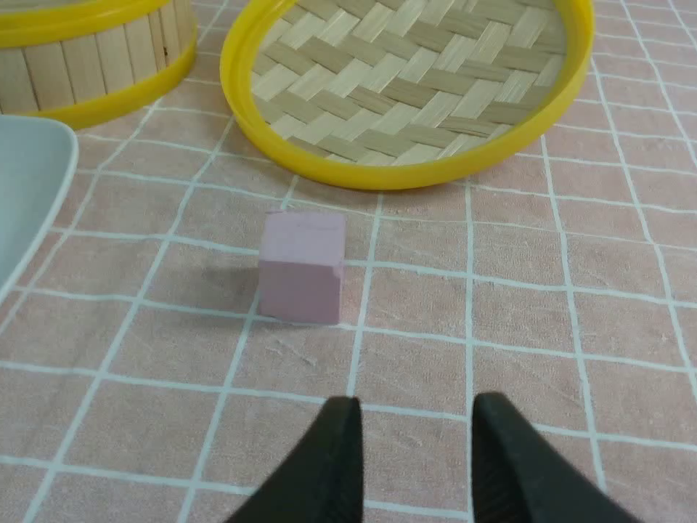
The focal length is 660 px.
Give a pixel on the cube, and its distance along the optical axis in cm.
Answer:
[301, 265], 26.3 cm

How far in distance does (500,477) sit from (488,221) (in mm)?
261

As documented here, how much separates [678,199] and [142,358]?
0.30 metres

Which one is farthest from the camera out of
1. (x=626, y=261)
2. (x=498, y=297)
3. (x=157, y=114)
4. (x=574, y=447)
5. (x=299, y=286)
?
(x=157, y=114)

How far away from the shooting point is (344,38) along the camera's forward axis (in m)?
0.44

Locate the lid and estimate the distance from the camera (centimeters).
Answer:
(404, 88), 41.2 centimeters

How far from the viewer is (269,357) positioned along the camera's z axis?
0.888 feet

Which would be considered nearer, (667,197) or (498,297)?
(498,297)

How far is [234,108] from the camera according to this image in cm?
38.8

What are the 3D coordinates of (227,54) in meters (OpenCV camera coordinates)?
(-0.075, -0.129, 0.420)

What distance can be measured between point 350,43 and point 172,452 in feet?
0.98

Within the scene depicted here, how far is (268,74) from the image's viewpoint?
42.5 centimetres

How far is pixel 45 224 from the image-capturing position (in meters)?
0.30

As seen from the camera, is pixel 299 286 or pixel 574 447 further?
pixel 299 286

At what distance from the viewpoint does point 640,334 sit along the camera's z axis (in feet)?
0.94

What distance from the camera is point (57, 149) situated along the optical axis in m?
0.34

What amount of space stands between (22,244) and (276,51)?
21.0cm

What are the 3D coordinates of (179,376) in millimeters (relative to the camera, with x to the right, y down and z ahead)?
(-66, 45, 262)

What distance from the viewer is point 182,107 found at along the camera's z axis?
41.5cm
